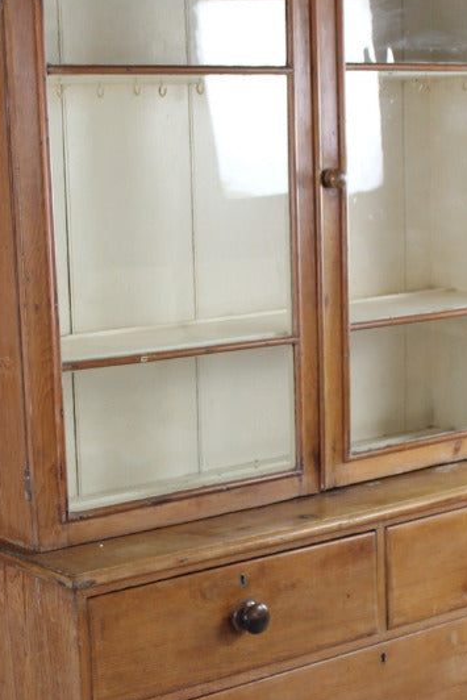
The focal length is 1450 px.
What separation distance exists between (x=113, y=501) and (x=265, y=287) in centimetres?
45

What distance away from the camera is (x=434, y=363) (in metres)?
2.64

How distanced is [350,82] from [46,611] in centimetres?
103

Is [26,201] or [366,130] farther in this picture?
[366,130]

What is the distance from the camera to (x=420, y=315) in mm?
2560

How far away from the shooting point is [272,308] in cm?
238

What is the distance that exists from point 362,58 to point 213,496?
779 mm

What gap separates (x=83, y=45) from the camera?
217 cm

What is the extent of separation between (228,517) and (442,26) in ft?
3.12

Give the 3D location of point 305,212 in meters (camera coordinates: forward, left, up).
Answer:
(2.36, -0.12, 0.22)

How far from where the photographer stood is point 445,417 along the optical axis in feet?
8.67

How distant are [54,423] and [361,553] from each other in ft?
1.84

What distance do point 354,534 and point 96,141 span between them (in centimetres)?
74

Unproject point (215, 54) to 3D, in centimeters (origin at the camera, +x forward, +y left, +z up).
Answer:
(229, 3, 46)

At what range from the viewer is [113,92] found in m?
2.26

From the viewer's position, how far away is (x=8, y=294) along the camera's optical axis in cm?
209

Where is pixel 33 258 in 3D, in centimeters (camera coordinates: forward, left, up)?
(208, 29, 13)

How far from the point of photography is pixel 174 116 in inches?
91.1

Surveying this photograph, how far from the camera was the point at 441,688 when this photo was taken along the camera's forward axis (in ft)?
8.07

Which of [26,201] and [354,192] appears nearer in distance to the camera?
[26,201]
